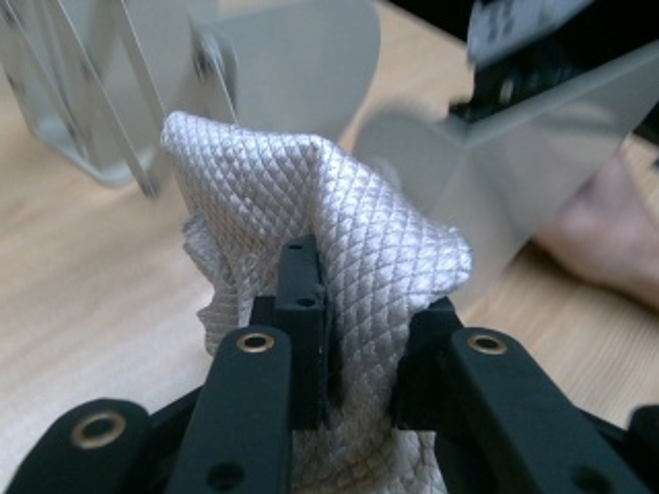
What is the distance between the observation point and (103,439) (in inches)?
2.15

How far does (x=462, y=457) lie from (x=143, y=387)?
181 mm

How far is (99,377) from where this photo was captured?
0.207 meters

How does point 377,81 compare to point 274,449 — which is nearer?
point 274,449

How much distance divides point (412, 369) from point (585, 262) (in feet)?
0.814

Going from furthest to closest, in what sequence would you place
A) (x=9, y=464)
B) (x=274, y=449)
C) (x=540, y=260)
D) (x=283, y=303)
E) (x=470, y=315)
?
(x=540, y=260) → (x=470, y=315) → (x=9, y=464) → (x=283, y=303) → (x=274, y=449)

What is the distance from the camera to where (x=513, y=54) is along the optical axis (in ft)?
0.727

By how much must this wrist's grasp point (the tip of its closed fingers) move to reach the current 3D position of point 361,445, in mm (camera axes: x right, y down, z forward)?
(4, 30, -29)

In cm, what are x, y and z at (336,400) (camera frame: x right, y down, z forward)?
(0.1, 3.0, 8.7)

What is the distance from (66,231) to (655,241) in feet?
1.151

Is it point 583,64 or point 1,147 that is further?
point 1,147

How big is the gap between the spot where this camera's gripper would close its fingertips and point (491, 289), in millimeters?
200

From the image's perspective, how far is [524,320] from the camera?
277mm

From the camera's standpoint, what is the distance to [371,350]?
0.082 meters

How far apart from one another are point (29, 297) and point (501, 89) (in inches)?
10.44

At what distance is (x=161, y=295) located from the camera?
0.242 meters

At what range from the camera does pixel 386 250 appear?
0.277 feet

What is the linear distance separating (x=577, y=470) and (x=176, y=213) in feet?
0.874

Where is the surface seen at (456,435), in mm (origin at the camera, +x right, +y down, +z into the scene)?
(20, 30, 72)

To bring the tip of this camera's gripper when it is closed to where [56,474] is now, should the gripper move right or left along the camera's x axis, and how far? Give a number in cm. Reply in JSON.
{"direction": "left", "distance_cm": 3.4}

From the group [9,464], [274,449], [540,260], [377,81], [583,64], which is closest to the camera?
[274,449]

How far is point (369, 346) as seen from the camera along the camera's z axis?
0.269ft

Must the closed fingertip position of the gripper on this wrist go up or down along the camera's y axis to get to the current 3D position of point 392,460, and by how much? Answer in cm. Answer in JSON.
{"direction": "down", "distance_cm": 3.3}

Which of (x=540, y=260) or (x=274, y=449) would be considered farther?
(x=540, y=260)

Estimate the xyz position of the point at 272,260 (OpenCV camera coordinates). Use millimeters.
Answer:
(-15, 4, 119)

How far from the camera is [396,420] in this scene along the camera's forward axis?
82 mm

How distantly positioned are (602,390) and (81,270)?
29.8cm
